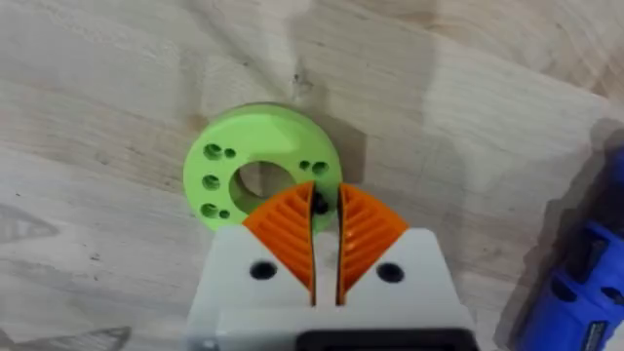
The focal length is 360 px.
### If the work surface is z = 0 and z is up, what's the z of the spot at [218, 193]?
It's 2.3 centimeters up.

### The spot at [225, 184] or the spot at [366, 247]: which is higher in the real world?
It's the spot at [366, 247].

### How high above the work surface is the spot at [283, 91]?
It's 0.0 centimeters up.

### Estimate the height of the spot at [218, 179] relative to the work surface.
It's 1.6 centimeters up.

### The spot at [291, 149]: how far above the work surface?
Its height is 2.1 centimeters.

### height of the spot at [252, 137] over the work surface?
Its height is 2.2 centimeters.

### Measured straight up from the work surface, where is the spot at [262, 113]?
Its height is 1.8 centimeters.

